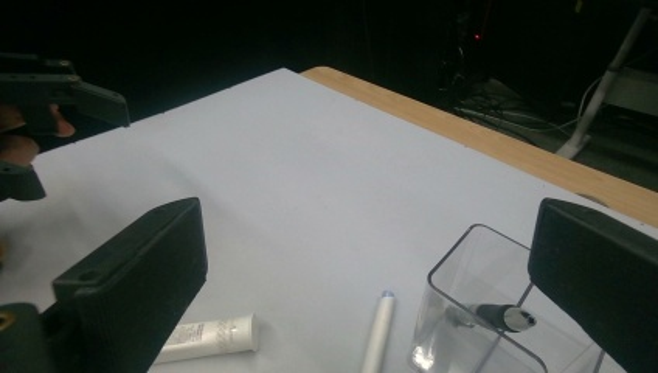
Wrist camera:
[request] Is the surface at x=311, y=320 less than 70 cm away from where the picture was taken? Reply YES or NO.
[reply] YES
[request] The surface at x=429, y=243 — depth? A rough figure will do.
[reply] around 33 cm
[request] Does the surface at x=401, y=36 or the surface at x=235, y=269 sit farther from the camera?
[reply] the surface at x=401, y=36
